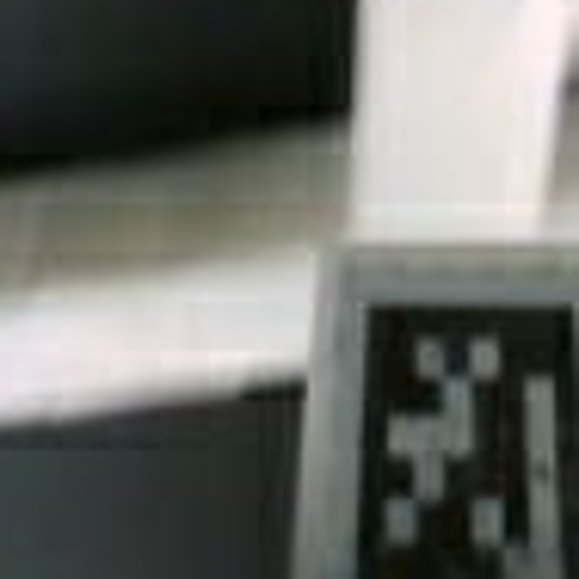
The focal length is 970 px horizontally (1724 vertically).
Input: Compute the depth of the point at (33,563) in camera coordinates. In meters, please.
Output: 0.32
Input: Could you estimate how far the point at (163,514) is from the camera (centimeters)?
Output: 31
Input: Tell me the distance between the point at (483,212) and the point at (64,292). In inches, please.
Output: 5
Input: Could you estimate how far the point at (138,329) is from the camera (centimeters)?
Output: 25
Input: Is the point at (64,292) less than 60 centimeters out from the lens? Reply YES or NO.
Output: YES.
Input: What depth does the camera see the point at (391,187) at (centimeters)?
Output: 15
